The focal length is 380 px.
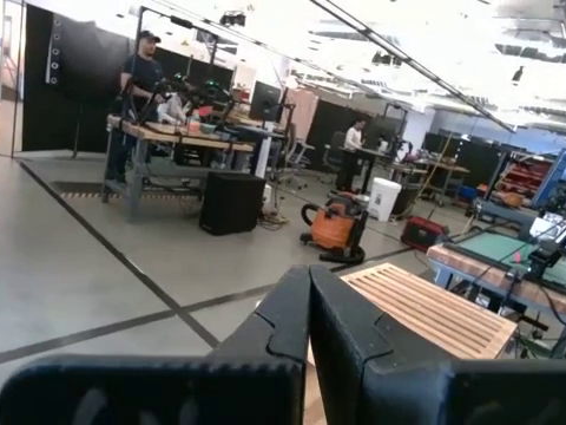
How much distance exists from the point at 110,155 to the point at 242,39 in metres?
2.640

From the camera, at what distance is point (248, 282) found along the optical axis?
9.792 ft

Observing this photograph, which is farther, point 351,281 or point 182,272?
point 182,272

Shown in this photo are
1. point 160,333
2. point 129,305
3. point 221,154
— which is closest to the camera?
point 160,333

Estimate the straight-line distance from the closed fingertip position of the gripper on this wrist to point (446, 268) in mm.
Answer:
1733

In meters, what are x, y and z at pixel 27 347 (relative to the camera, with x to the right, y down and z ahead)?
(-1.188, 0.628, 1.735)

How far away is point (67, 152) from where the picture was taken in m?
5.299

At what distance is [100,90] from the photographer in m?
5.088

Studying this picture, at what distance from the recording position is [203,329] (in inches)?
87.69

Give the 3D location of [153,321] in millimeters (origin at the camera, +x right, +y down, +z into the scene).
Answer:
(-746, 630, 2183)

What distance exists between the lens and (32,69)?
15.697 ft

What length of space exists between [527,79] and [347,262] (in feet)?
11.931

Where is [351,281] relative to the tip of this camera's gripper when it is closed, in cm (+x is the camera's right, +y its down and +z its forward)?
(11.2, 10.1, 56.2)

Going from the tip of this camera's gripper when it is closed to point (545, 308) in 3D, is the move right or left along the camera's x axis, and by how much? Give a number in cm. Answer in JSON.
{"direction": "right", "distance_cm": 96.2}

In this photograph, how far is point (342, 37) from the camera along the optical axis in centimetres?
546.9

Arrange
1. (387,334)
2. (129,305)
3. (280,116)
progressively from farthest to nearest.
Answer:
1. (280,116)
2. (129,305)
3. (387,334)

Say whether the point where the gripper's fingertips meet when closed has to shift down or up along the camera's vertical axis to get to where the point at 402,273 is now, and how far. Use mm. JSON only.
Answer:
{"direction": "down", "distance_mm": 102}

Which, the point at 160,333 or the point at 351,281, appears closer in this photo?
the point at 351,281

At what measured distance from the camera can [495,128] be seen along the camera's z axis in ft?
18.029

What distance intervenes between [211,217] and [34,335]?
2168 millimetres

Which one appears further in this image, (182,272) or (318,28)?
(318,28)

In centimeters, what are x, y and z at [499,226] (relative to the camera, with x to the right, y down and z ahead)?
(173.6, 10.9, 307.2)

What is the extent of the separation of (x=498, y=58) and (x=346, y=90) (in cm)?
206.3

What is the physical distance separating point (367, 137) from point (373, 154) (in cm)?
33.0

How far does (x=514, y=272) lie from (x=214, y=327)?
1.602m

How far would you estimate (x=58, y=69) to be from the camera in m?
4.899

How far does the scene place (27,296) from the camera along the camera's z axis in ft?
6.924
